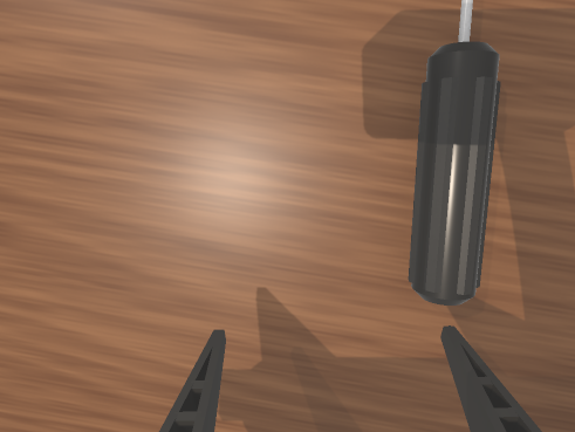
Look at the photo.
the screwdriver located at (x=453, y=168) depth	4.6 inches
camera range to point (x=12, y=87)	5.5 inches
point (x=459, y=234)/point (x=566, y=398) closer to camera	point (x=459, y=234)
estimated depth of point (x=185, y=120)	5.5 inches
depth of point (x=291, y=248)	5.7 inches
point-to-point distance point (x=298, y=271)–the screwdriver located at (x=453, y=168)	2.5 inches
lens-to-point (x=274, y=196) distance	5.6 inches
